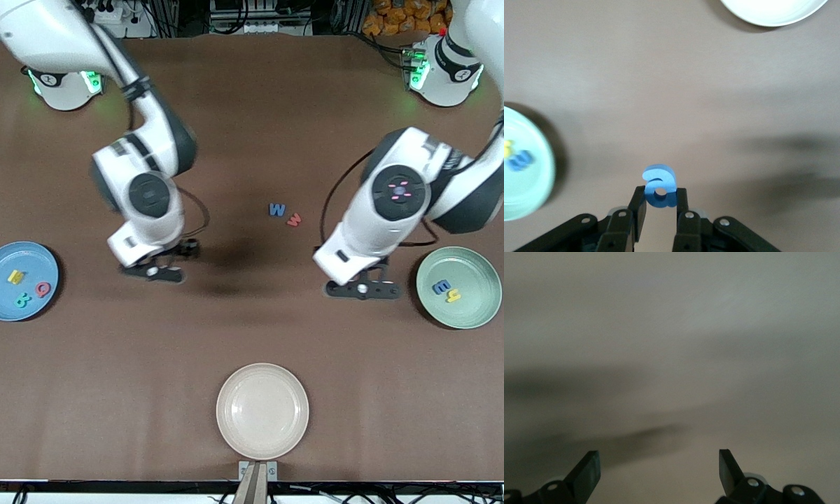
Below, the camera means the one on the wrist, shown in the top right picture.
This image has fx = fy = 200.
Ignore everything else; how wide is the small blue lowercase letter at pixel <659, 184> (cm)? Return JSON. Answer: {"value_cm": 2.3}
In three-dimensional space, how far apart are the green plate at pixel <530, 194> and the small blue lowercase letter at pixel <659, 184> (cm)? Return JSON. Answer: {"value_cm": 32.0}
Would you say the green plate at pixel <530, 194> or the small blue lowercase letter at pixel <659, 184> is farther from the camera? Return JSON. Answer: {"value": "green plate"}
